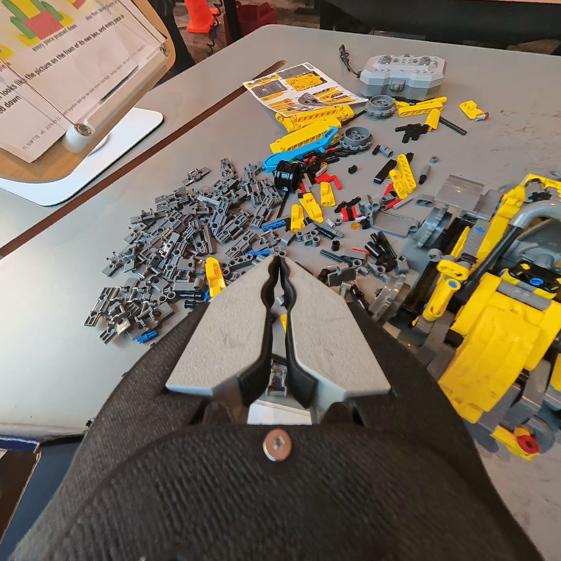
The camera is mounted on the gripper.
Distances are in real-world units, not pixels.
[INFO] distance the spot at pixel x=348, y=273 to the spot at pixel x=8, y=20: 374 millimetres
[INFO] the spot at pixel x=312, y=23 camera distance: 2186 millimetres
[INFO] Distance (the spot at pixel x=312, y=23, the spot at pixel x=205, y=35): 1180 millimetres
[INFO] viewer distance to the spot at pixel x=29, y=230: 281 millimetres
